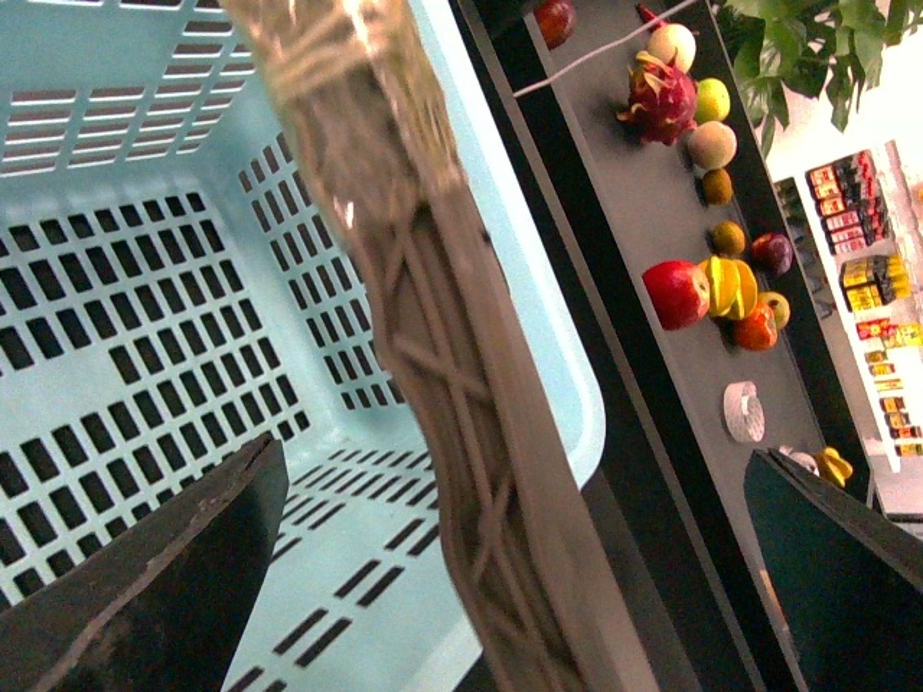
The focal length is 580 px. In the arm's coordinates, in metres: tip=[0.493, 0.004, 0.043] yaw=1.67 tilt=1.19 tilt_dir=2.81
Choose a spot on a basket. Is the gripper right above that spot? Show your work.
Basket: at (183, 309)
Spot straight below the gripper: (35, 570)
Gap right in the picture: about 0.025 m
Gap up in the picture: about 0.149 m
Picture right, in the arm's axes = (cos(yaw), sin(yaw)) = (cos(1.67), sin(1.67)) = (-0.099, 0.995)
Picture up, in the arm's axes = (-sin(yaw), cos(yaw)) = (-0.995, -0.099)
Move = gap right * picture right + gap up * picture up = 0.025 * (-0.099, 0.995) + 0.149 * (-0.995, -0.099) = (-0.151, 0.010) m
New position = tip + move = (0.493, 0.004) + (-0.151, 0.010) = (0.342, 0.014) m
Distance to move = sqrt((-0.151)^2 + 0.010^2) = 0.151 m
Lined up (within 0.02 m)? 0.151 >= 0.02, so no
